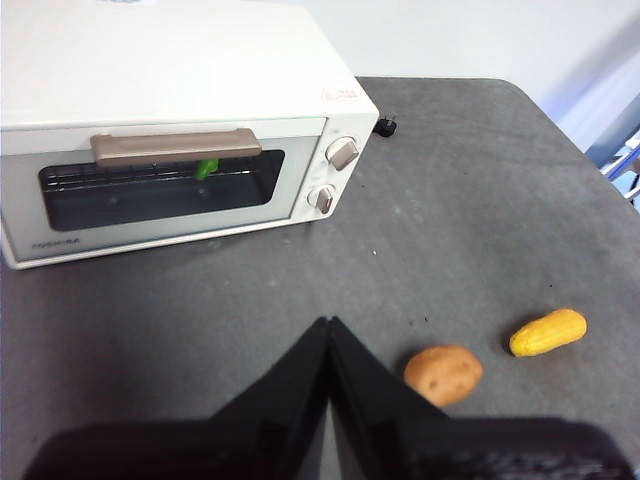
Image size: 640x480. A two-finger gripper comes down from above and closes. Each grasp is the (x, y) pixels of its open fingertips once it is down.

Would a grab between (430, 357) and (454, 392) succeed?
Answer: No

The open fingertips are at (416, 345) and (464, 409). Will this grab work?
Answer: Yes

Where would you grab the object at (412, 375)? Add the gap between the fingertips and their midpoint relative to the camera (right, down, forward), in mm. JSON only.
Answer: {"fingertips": [[417, 344], [463, 409]], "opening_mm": 83, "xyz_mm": [124, 151, 507]}

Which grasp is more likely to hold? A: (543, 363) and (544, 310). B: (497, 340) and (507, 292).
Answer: A

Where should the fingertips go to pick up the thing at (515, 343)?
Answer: [[526, 317], [554, 358]]

